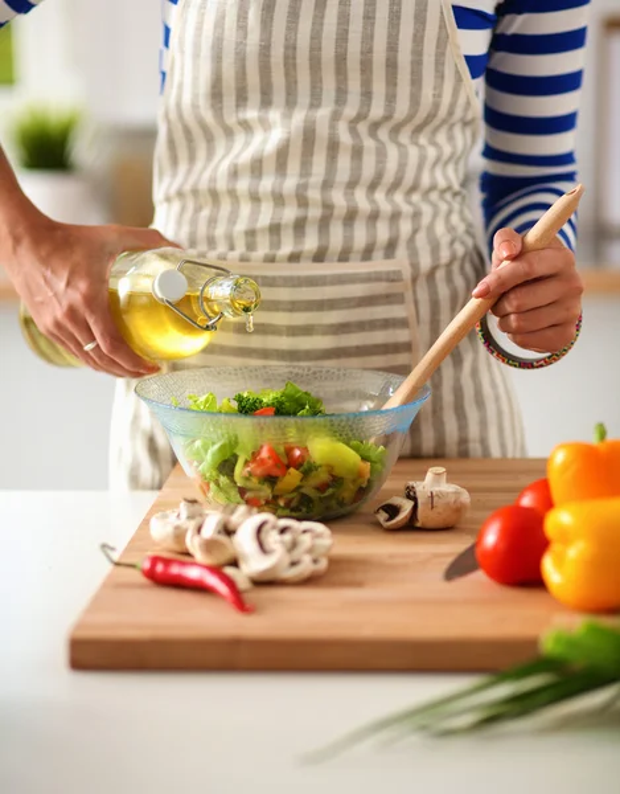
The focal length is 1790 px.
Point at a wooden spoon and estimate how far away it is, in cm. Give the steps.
Location: (484, 305)
Edge pixels: (389, 408), (582, 185)
Size in the image = √((582 - 389)² + (408 - 185)²) = 295 px
Real size ≈ 22.6 cm
Depth = focal length · real size / size in the image = 1790 · 22.6 / 295 = 137.1 cm
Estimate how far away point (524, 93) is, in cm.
164.1
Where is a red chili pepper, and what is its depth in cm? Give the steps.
Location: (185, 576)
Edge pixels: (102, 549), (253, 608)
Size in the image = √((253 - 102)² + (608 - 549)²) = 162 px
Real size ≈ 10.5 cm
Depth = focal length · real size / size in the image = 1790 · 10.5 / 162 = 116.0 cm
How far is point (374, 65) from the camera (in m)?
1.50
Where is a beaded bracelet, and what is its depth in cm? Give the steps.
Location: (518, 359)
Edge pixels: (480, 340), (567, 352)
Size in the image = √((567 - 480)² + (352 - 340)²) = 88 px
Real size ≈ 7.2 cm
Depth = focal length · real size / size in the image = 1790 · 7.2 / 88 = 146.5 cm
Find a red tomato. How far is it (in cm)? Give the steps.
Location: (512, 545)
Edge pixels: (509, 585), (517, 504)
Size in the image = √((517 - 509)² + (585 - 504)²) = 81 px
Real size ≈ 5.3 cm
Depth = focal length · real size / size in the image = 1790 · 5.3 / 81 = 117.1 cm
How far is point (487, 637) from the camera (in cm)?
109.7
